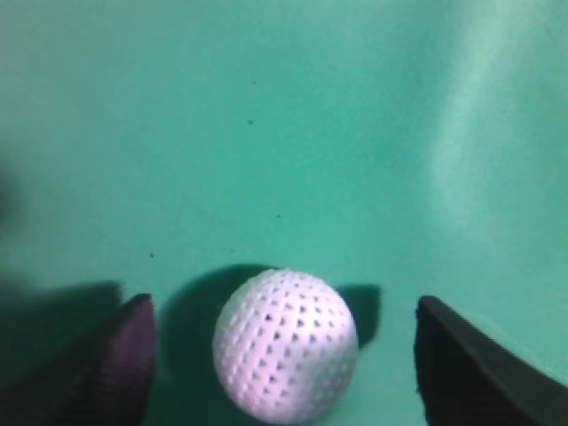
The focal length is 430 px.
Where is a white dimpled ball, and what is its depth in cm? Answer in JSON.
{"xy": [285, 339], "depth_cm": 10.2}
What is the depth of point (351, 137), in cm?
12.5
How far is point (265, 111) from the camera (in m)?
0.12
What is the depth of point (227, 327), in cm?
11.0
